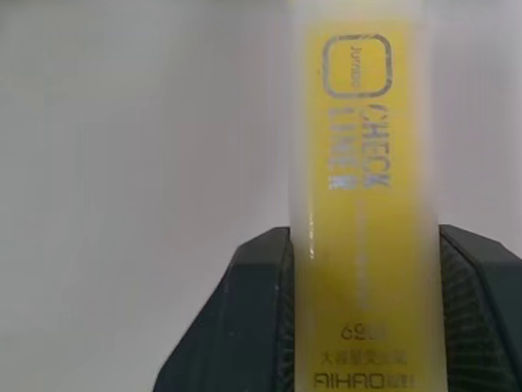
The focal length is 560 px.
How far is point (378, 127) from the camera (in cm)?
8.9
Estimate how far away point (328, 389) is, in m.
0.086
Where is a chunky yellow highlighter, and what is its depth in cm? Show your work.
Position in the image: (362, 134)
Endpoints: (296, 154), (424, 150)
Apparent span = √((424 - 296)² + (154 - 150)²) = 128 px
Real span ≈ 2.0 cm
Depth = focal length × real span / apparent span = 560 × 2.0 / 128 = 8.8 cm
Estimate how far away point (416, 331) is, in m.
0.085
